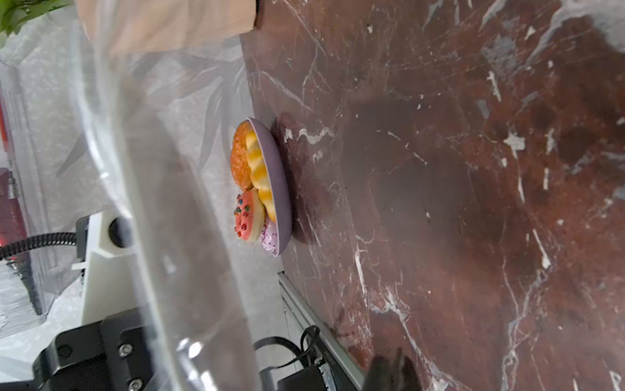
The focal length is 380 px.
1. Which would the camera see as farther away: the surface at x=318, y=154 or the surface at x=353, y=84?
The surface at x=318, y=154.
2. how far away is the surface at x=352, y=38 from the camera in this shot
Approximately 0.256 m.
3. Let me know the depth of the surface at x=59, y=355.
Approximately 0.265 m.
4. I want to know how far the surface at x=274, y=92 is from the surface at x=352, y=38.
Approximately 0.270 m.
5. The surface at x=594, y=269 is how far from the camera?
Approximately 0.117 m.
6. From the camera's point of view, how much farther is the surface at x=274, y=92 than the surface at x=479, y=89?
Approximately 0.364 m.
